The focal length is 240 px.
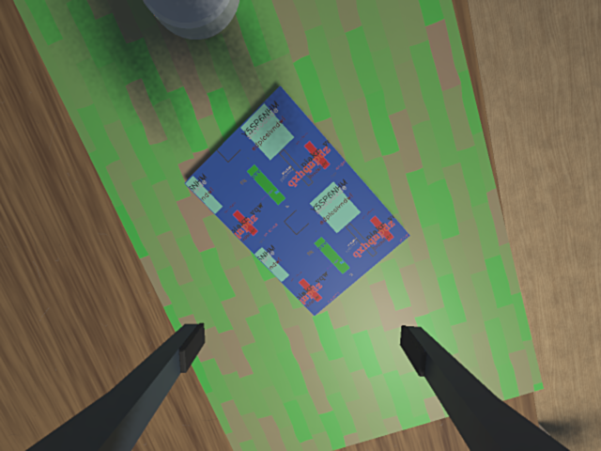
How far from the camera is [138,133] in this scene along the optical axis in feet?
0.83

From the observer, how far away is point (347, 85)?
0.24m

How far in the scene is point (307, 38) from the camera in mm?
236

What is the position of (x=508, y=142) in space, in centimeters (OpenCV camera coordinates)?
(76.7, -30.7, 90.2)

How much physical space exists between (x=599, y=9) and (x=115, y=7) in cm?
143.0

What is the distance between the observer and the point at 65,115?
250 millimetres

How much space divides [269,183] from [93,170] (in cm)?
18.9

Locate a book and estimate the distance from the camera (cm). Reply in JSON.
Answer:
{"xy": [297, 203], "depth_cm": 25.1}

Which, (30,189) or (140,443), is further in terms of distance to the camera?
(140,443)

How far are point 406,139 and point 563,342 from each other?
4.582ft

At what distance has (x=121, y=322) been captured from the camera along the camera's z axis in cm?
28.8

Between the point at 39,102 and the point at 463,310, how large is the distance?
504mm

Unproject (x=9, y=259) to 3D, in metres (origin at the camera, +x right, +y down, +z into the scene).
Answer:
(-0.329, 0.039, 0.276)

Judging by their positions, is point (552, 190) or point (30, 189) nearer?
point (30, 189)

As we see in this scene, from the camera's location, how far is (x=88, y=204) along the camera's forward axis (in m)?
0.27

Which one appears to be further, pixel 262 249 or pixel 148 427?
pixel 148 427

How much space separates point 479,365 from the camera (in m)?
0.29

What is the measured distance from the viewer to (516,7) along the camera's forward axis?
2.725ft
